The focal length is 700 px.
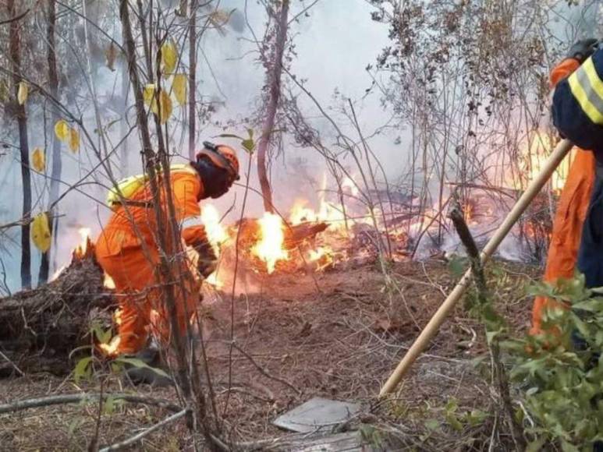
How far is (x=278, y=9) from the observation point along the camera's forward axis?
8.43 meters

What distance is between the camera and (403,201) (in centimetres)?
812

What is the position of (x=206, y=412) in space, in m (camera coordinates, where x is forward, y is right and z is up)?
(2.47, -0.34, -0.66)

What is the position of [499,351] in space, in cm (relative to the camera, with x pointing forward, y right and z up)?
(211, 60, -38)

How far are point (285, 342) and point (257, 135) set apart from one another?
466 cm

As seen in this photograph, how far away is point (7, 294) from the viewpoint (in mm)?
5137

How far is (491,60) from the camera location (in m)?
7.03

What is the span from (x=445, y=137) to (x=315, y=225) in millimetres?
1644

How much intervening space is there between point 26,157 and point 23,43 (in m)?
1.44

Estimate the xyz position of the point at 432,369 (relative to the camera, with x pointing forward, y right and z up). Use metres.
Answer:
(3.64, 0.68, -0.74)

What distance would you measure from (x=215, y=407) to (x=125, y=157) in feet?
17.9

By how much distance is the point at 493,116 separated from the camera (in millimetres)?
7328

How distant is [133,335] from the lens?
4.80 meters

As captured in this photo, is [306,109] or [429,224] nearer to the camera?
[429,224]

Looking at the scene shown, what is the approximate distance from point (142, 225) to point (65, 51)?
530cm

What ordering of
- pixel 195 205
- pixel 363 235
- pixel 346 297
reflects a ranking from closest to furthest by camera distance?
pixel 195 205 → pixel 346 297 → pixel 363 235

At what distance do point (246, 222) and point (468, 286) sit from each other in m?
5.36

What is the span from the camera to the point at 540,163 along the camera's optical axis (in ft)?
22.5

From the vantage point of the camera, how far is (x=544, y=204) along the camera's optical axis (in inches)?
267

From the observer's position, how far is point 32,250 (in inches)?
368

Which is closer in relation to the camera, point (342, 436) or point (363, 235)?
point (342, 436)

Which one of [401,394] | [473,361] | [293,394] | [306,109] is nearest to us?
[473,361]

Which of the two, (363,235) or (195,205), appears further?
(363,235)
